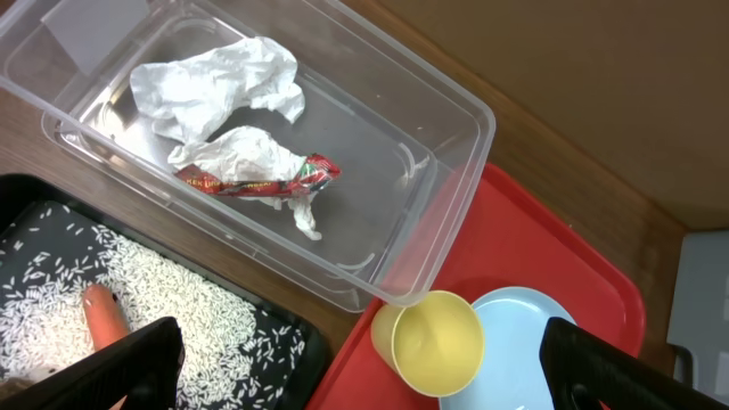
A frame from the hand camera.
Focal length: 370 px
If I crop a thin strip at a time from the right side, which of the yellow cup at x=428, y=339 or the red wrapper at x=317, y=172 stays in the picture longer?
The red wrapper.
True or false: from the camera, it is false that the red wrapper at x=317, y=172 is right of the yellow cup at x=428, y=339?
True.
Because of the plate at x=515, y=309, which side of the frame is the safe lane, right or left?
Left.
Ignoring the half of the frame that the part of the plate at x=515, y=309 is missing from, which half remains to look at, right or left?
Right.
